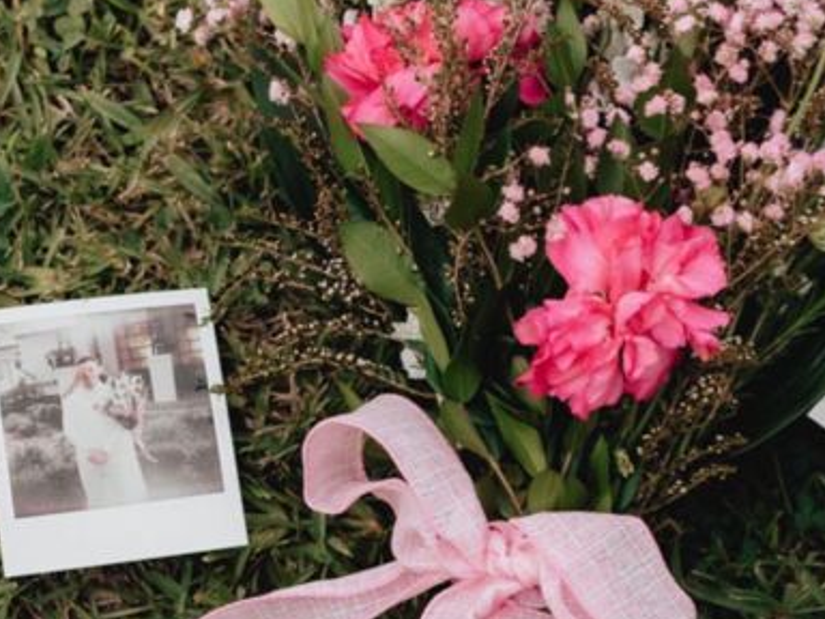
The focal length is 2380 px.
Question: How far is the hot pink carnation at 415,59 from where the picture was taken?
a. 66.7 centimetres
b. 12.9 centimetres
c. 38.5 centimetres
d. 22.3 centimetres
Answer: a.

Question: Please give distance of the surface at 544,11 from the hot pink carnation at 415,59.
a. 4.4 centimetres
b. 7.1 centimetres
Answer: a.

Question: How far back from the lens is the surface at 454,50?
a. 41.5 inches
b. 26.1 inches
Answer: b.

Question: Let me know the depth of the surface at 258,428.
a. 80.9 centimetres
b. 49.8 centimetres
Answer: a.

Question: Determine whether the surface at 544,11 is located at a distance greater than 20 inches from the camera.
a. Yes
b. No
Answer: a.

